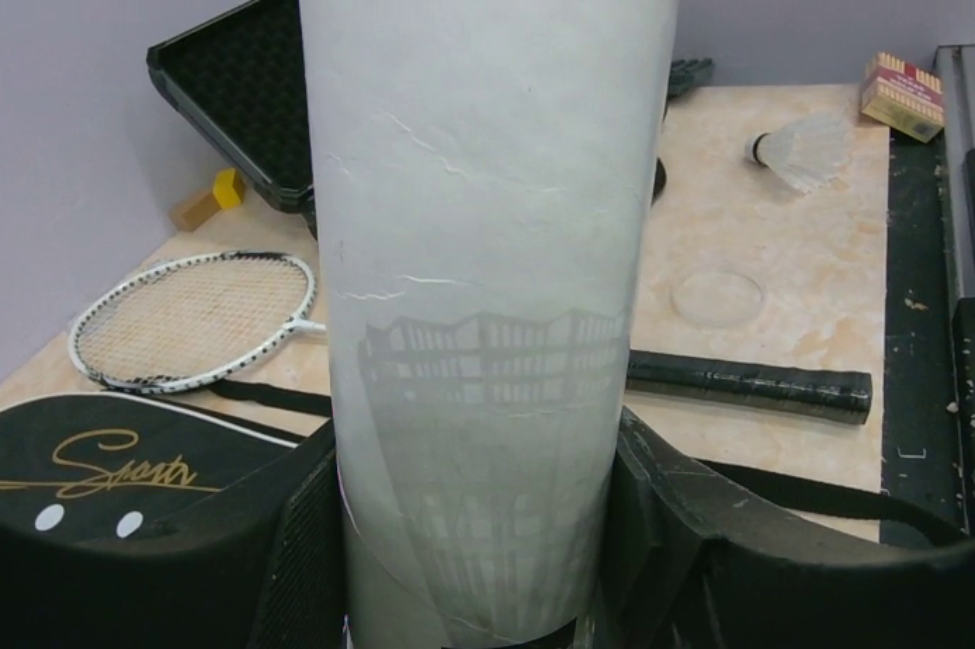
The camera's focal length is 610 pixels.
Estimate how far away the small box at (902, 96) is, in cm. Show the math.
Physical size ~ 7.6 cm
Edges: (864, 78), (943, 115)
Size in the image = sqrt((943 - 864)**2 + (115 - 78)**2) = 87 px
Depth = focal length * physical size / size in the image = 610 * 7.6 / 87 = 53.3 cm
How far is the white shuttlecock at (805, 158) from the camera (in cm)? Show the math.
Physical size ~ 6.1 cm
Edges: (791, 122), (817, 189)
Size in the image = sqrt((817 - 791)**2 + (189 - 122)**2) = 72 px
Depth = focal length * physical size / size in the image = 610 * 6.1 / 72 = 51.7 cm
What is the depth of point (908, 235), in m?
0.47
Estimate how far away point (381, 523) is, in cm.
9.9
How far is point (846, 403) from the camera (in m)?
0.34
